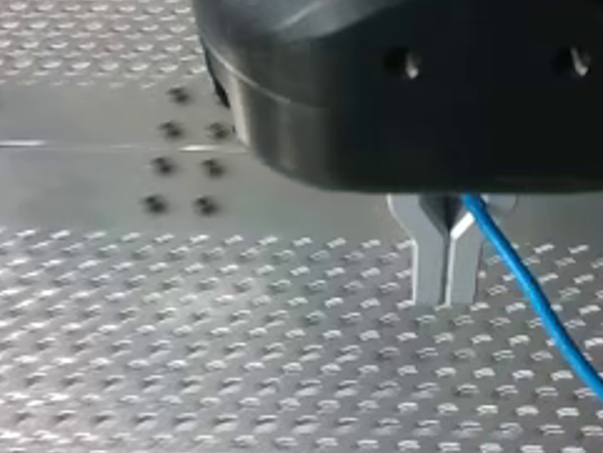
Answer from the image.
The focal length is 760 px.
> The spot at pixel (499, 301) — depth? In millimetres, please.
408
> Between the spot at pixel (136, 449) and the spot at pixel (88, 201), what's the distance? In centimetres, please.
16.2
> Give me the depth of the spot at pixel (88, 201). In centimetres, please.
47.5
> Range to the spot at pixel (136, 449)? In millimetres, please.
380
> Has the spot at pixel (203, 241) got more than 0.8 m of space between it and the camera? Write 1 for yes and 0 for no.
0
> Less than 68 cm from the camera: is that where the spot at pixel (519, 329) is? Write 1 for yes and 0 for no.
1
